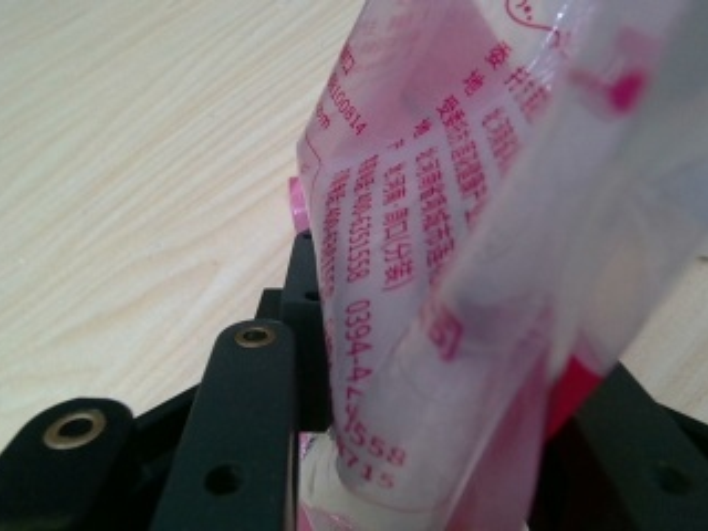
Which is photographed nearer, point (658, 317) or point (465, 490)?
point (465, 490)

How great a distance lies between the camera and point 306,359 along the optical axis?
84mm

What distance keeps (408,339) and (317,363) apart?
24 millimetres

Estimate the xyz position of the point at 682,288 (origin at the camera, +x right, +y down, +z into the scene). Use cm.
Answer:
(9.8, 0.7, 14.3)

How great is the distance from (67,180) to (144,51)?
0.097 m

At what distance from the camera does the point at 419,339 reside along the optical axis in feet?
0.211

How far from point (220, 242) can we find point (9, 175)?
5.21 inches

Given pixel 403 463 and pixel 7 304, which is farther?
pixel 7 304

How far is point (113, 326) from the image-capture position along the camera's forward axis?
0.172 meters

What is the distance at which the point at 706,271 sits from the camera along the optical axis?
145mm

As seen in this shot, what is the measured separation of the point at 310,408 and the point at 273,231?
10.8 cm

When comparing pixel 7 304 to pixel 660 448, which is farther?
pixel 7 304

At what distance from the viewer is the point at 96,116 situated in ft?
0.805

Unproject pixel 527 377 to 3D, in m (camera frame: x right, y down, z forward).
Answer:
(0.022, 0.014, 0.061)

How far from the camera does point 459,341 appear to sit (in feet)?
0.203

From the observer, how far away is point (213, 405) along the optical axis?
6.2 centimetres

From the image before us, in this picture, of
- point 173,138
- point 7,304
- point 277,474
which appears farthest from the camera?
point 173,138

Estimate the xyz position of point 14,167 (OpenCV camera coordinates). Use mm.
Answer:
(-170, -49, 235)

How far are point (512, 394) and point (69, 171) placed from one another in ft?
0.767

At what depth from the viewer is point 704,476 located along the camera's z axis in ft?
0.169

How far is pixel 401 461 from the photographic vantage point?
0.217ft

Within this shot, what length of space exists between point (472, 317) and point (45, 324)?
0.177 meters

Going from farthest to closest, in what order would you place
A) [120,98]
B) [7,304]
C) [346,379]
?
[120,98] > [7,304] > [346,379]
